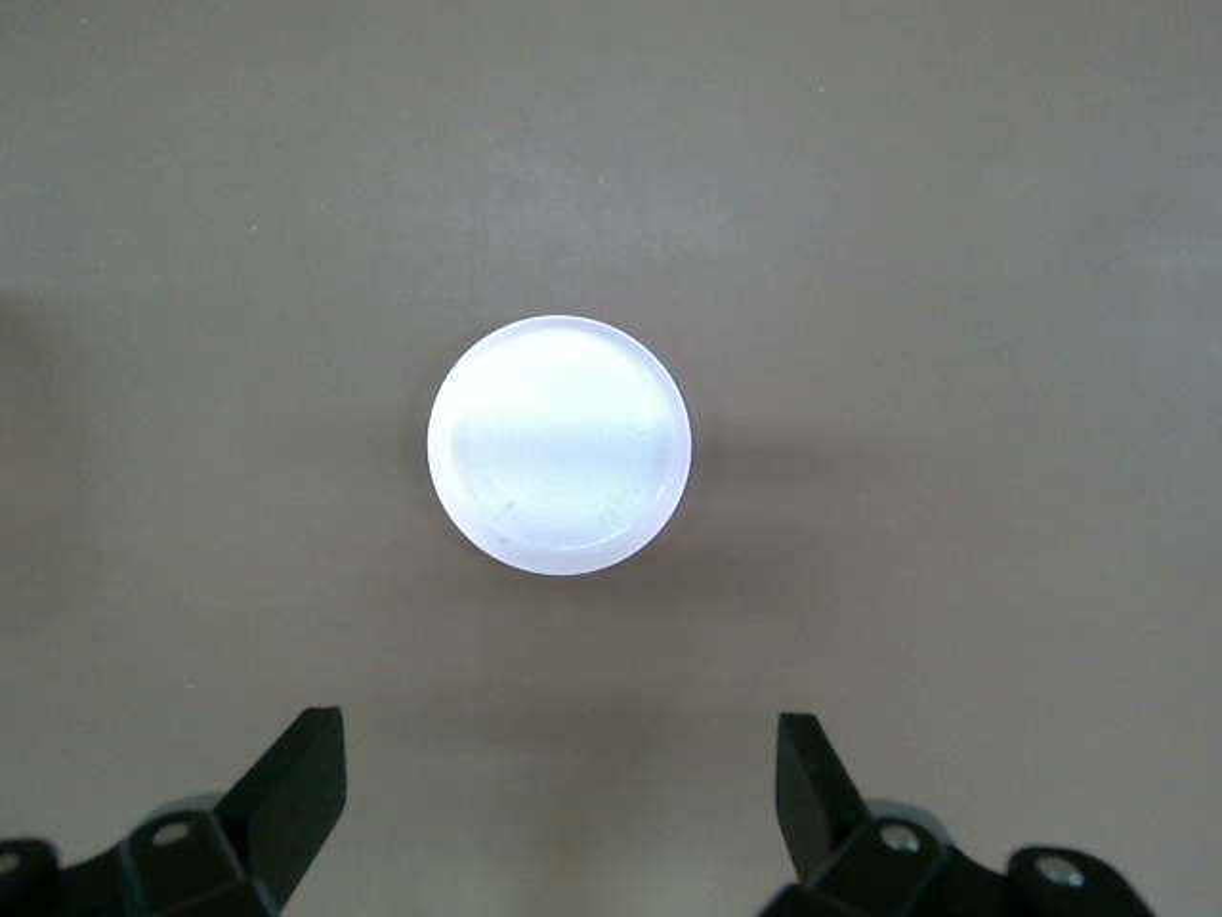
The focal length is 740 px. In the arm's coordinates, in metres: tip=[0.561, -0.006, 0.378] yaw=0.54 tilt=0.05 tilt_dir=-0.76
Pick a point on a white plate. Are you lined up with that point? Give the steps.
White plate: at (558, 444)
Spot straight below the gripper: (589, 461)
Gap right in the picture ~ -0.021 m
Gap up in the picture ~ 0.013 m
Picture right, in the arm's axes = (cos(yaw), sin(yaw)) = (cos(0.54), sin(0.54)) = (0.858, 0.514)
Picture up, in the arm's axes = (-sin(yaw), cos(yaw)) = (-0.514, 0.858)
Move = gap right * picture right + gap up * picture up = -0.021 * (0.858, 0.514) + 0.013 * (-0.514, 0.858) = (-0.025, 0.000) m
New position = tip + move = (0.561, -0.006) + (-0.025, 0.000) = (0.536, -0.006) m
Length of the move = sqrt((-0.025)**2 + 0.000**2) = 0.025 m
Lined up (within 0.02 m)? 0.025 >= 0.02, so no
